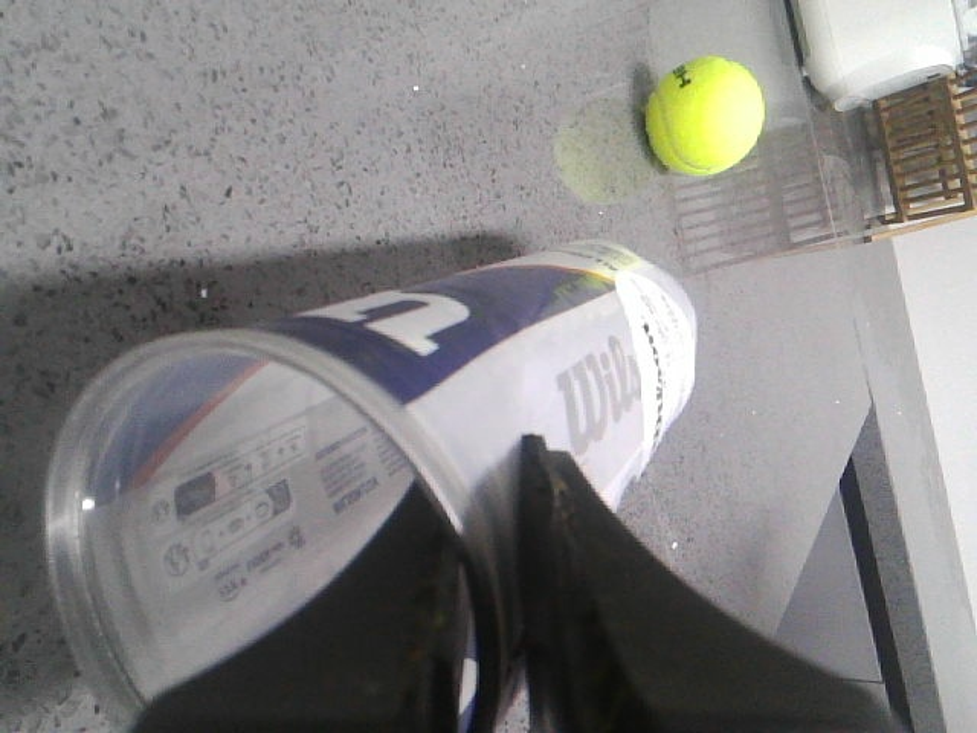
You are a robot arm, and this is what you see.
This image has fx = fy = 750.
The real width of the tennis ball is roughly 6 cm.
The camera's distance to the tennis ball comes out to 40 cm.
